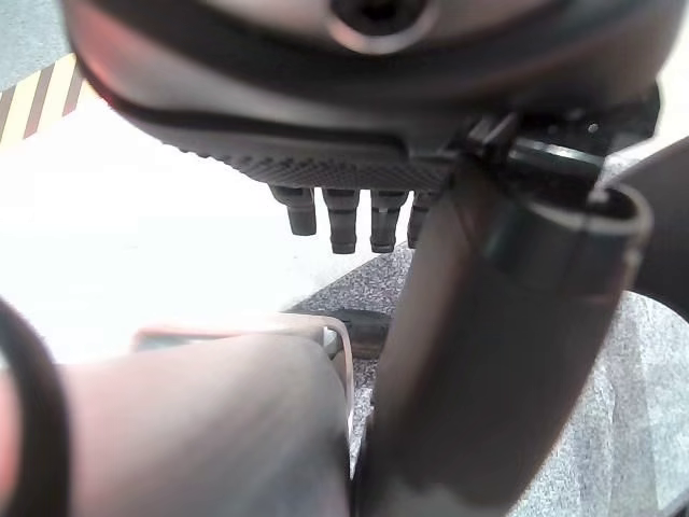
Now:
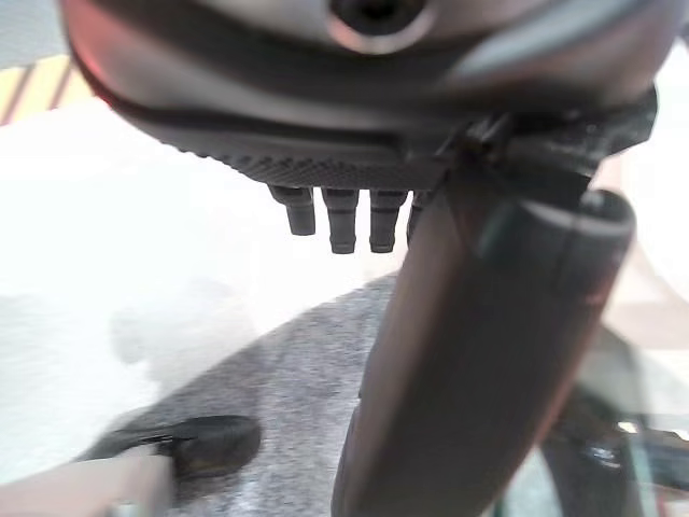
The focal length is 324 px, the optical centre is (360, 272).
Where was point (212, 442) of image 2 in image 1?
[360, 328]
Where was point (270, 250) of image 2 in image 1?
hidden
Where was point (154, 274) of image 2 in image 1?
hidden
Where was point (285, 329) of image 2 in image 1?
hidden
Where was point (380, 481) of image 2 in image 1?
on the gripper
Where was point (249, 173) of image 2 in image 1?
on the gripper
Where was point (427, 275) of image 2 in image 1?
on the gripper
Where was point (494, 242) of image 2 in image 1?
on the gripper
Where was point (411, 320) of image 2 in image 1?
on the gripper
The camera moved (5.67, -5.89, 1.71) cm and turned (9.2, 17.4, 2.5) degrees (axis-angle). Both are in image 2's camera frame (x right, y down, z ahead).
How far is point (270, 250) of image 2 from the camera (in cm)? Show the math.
Match in image 1: hidden, so can't triangulate
Depth by eye ≈ 53.9 cm
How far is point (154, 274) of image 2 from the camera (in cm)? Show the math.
Match in image 1: hidden, so can't triangulate
Depth by eye ≈ 46.5 cm
